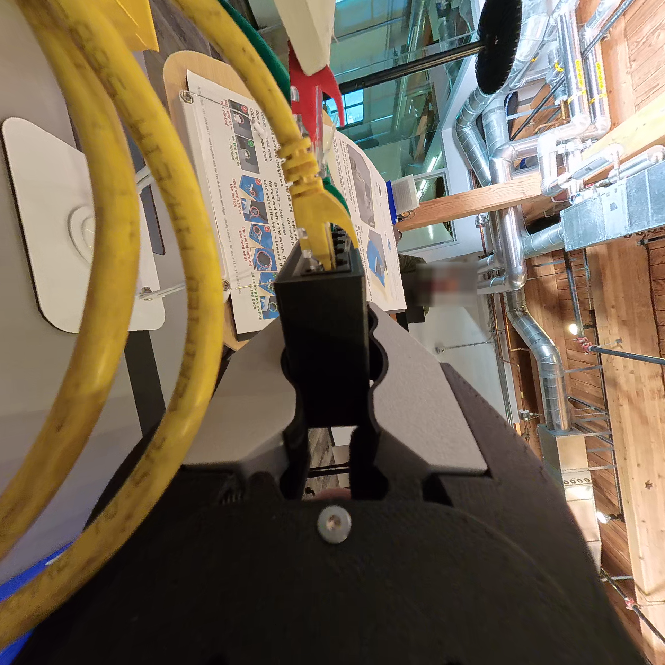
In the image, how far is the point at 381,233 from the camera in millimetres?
507

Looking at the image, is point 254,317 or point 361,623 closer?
point 361,623

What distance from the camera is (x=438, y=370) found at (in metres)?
0.090

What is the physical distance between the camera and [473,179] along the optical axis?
141.26 inches

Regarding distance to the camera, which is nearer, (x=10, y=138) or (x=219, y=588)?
(x=219, y=588)

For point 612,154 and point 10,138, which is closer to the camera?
point 10,138

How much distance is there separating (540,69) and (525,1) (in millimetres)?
751

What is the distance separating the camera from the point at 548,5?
6.926ft

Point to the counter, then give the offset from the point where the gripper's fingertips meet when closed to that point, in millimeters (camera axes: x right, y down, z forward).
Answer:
(14,284), offset (-297, -30, 107)

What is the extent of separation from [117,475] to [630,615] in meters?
0.097

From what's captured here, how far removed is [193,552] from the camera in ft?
0.151

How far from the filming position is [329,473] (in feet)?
5.264

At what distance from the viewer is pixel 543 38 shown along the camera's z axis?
220.5 centimetres

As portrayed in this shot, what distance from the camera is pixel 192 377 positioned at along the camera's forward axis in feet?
0.181

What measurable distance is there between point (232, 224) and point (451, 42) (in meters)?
4.919

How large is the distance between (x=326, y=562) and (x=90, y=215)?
452 mm

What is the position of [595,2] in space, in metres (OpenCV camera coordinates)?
(2.021, -2.537, 2.144)

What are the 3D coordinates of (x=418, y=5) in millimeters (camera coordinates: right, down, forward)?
(1281, -4882, 4168)
